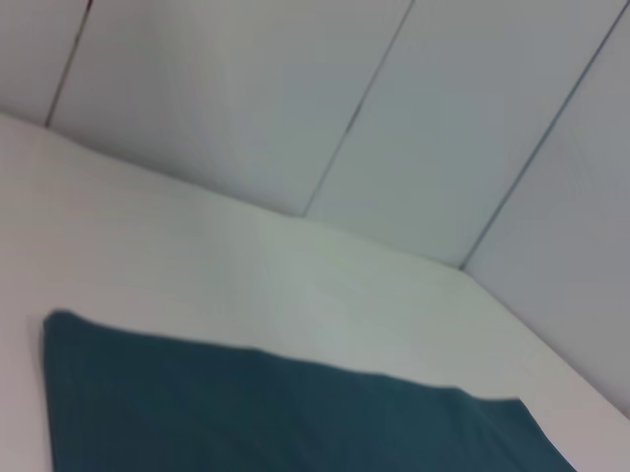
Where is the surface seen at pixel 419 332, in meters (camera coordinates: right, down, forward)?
(0.141, 0.118, 0.763)

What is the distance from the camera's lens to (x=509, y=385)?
2.458 ft

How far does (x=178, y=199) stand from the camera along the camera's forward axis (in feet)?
2.52

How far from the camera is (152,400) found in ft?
1.33

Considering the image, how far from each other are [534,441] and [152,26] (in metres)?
0.66

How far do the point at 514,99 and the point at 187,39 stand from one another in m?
0.55

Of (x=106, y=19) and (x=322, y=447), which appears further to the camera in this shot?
(x=106, y=19)

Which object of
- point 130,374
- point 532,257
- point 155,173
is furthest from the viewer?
point 532,257

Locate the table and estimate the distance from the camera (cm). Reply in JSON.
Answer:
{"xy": [198, 266], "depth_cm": 62.4}

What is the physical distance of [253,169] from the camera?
902 millimetres

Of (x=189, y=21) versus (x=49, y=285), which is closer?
(x=49, y=285)

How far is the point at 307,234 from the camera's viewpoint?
0.90 meters

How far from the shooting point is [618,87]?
3.216 feet

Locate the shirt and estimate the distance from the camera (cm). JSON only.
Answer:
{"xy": [267, 414], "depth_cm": 45.1}

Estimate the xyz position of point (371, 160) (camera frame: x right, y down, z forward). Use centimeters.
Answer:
(10.2, -12.9, 97.0)

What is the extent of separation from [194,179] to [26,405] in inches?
21.72

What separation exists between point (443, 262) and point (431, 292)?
0.21 meters

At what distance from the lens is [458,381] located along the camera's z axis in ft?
2.25

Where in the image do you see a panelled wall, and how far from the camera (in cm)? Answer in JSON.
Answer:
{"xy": [345, 109], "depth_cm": 91.0}

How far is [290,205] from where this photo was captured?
37.55 inches
